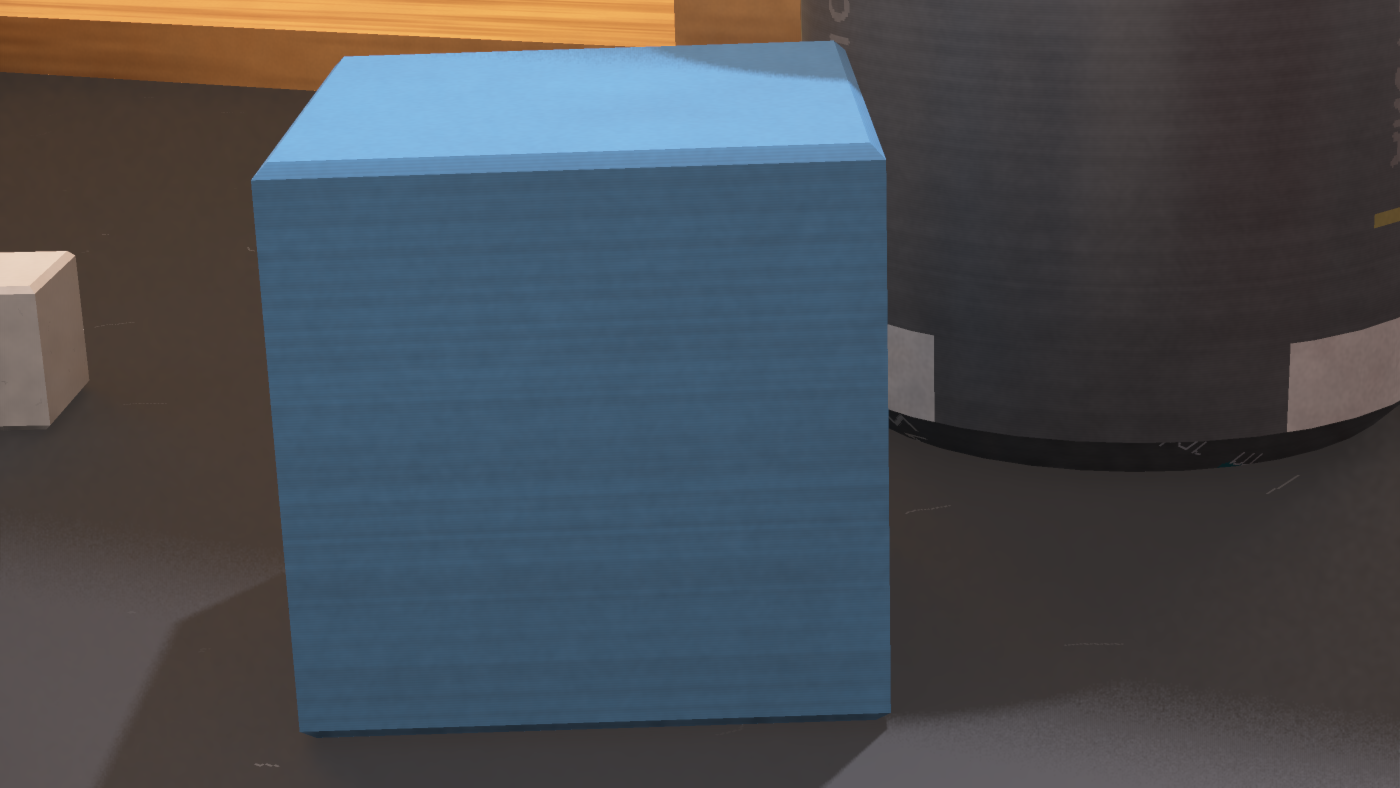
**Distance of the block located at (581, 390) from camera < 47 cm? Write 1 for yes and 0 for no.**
1

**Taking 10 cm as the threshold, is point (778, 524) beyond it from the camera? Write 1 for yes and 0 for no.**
1

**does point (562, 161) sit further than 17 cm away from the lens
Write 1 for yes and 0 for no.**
1

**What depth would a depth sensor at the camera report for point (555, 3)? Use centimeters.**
The distance between the lens and point (555, 3) is 61.6 cm.

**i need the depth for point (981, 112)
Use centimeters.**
The camera is separated from point (981, 112) by 30.5 cm.

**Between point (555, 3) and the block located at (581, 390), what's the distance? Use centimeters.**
Measured in 3D, the distance from point (555, 3) to the block located at (581, 390) is 39.1 cm.

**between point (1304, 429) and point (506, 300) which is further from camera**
Depth comparison of point (1304, 429) and point (506, 300): the farther is point (1304, 429).

